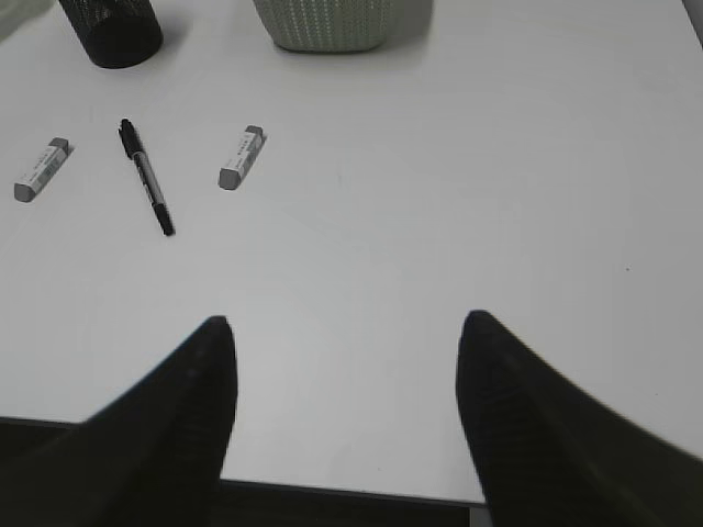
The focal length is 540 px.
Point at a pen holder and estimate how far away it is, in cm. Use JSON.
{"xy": [118, 32], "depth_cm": 51.6}
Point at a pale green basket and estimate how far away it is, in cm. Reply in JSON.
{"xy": [323, 26], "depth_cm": 49.3}
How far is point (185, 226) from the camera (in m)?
0.419
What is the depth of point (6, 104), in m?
0.515
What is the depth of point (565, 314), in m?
0.356
